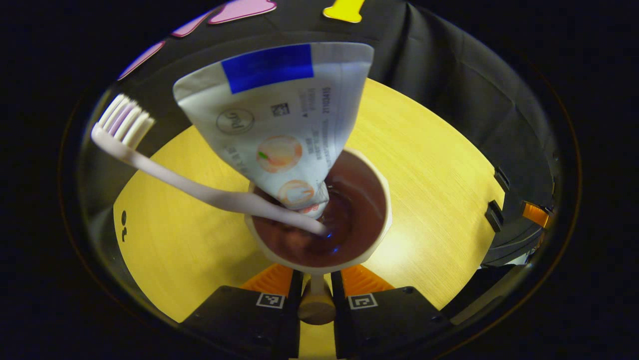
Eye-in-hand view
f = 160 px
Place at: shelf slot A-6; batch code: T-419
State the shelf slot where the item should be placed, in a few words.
Shelf slot A-6
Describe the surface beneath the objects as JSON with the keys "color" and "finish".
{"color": "yellow", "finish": "wood grain"}
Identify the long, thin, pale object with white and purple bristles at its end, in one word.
Toothbrush
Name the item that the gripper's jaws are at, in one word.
Cup
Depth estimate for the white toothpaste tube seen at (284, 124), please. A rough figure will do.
around 0.04 meters
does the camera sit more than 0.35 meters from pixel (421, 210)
no
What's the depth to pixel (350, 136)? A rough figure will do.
around 0.29 meters
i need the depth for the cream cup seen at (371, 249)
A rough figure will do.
around 0.08 meters
